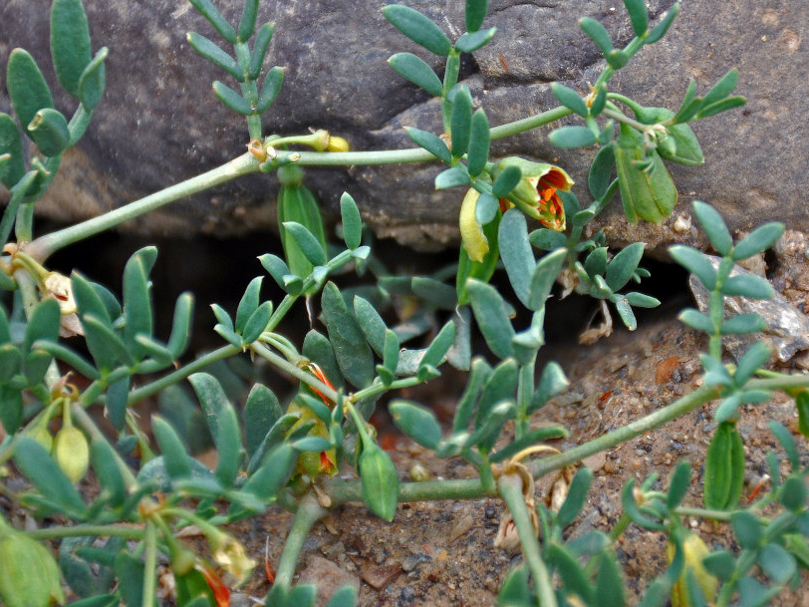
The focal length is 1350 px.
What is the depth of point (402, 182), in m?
0.24
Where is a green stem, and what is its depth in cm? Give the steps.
Location: (238, 171)
Edges: (20, 236), (567, 111)
Apparent size = √((567 - 20)² + (236 - 111)²) = 561 px
Real size ≈ 8.6 cm
Distance = focal length × real size / apparent size = 1350 × 8.6 / 561 = 20.7 cm
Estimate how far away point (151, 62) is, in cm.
23.7
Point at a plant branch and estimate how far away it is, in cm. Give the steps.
Location: (141, 206)
Edges: (26, 252), (255, 159)
Apparent size = √((255 - 26)² + (252 - 159)²) = 247 px
Real size ≈ 3.8 cm
Distance = focal length × real size / apparent size = 1350 × 3.8 / 247 = 20.8 cm
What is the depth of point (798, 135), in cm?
22.6
